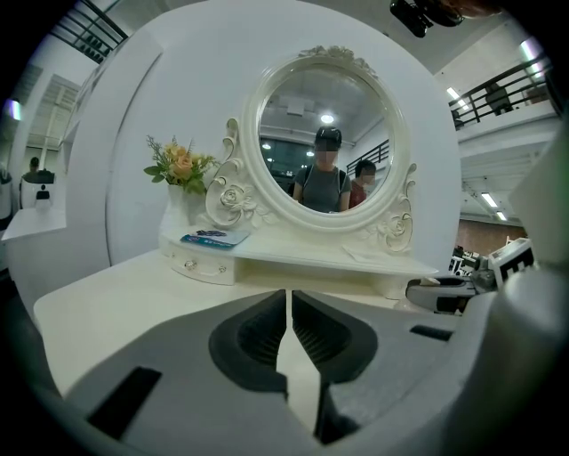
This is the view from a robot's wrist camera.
the surface at (188, 227) depth value: 322 millimetres
measured depth of the surface at (399, 280): 263 millimetres
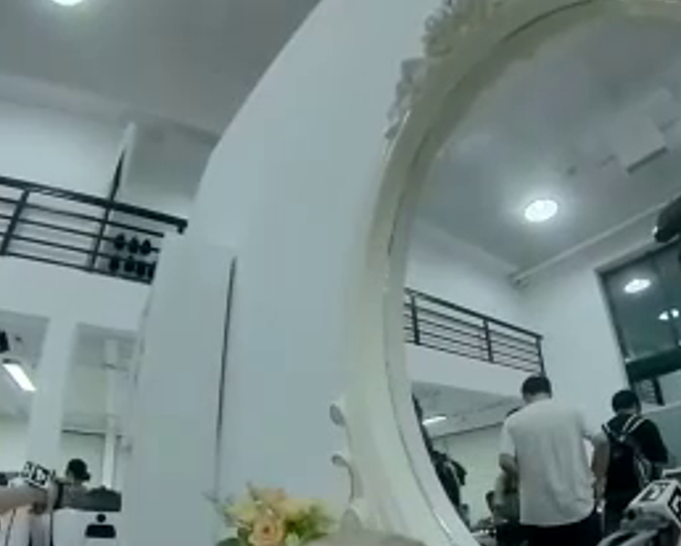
the surface at (217, 309) depth value: 1276 millimetres
measured depth of the surface at (252, 222): 1286 millimetres
